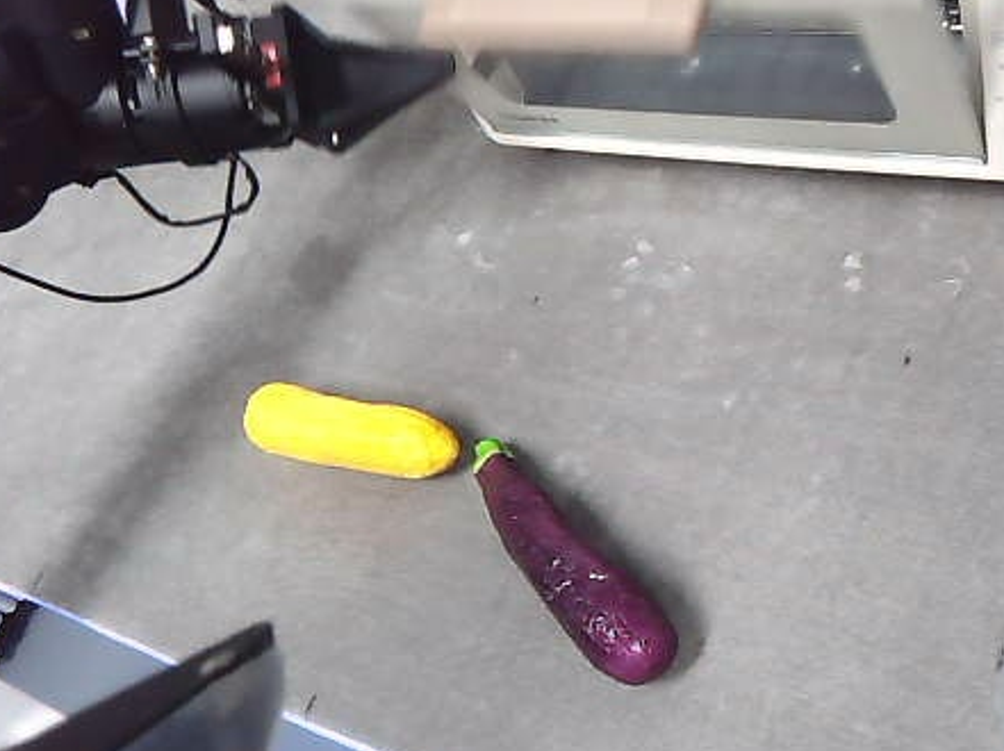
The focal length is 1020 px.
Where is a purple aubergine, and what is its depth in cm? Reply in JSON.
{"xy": [593, 597], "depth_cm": 43.7}
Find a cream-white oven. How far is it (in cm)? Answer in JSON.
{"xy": [957, 44], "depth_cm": 44.4}
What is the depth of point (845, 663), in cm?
42.6
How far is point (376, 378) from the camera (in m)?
0.595
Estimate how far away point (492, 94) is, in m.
0.593
